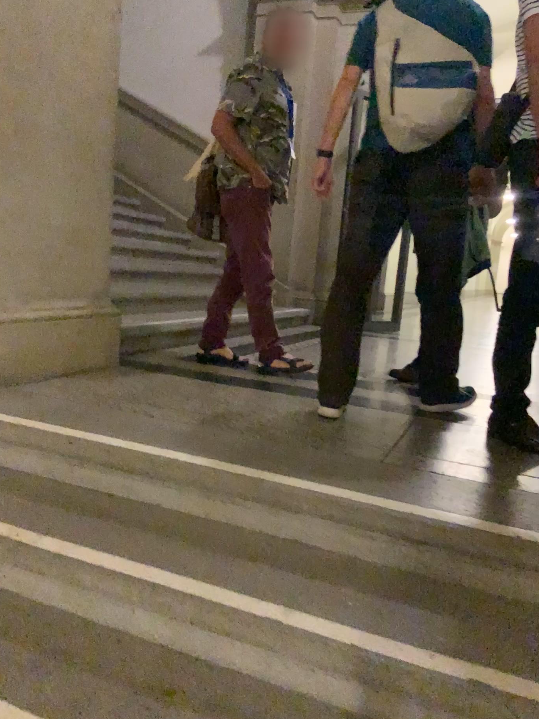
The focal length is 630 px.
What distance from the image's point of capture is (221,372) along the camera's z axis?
116 inches

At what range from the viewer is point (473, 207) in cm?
229

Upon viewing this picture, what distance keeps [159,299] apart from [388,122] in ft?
7.64

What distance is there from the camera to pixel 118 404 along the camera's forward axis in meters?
2.16

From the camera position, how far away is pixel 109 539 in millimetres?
1490

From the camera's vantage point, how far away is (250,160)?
2.98 meters

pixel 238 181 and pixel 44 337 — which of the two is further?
pixel 238 181

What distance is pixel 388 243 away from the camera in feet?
7.70

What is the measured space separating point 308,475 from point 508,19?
1.78 m

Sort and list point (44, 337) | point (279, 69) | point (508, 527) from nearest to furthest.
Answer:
point (508, 527) < point (44, 337) < point (279, 69)

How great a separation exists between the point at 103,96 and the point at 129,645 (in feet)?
7.15

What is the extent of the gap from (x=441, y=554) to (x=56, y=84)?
7.03 ft

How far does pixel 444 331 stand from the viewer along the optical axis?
8.07 ft

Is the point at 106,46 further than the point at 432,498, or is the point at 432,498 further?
the point at 106,46

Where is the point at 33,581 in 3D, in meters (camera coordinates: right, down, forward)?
(-0.56, 0.52, 1.50)

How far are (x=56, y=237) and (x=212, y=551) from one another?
1567 millimetres

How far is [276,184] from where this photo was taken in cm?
308

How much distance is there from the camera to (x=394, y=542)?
4.89ft

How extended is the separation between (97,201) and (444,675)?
7.57 ft

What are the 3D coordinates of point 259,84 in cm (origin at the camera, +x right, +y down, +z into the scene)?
(-5, -130, 293)

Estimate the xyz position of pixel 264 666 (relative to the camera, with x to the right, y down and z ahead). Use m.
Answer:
(-0.01, 0.62, 1.29)

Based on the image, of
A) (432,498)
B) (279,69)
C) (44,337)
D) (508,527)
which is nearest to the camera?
(508,527)
